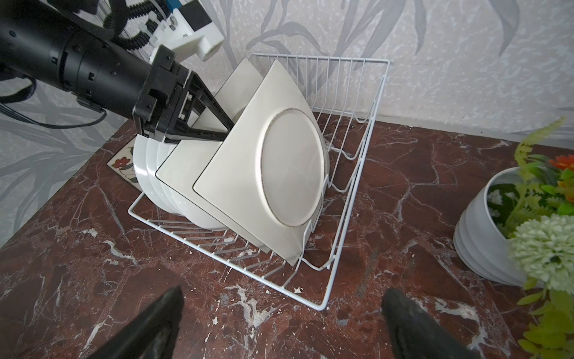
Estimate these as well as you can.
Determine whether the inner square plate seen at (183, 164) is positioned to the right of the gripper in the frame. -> no
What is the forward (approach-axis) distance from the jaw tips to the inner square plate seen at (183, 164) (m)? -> 0.15 m
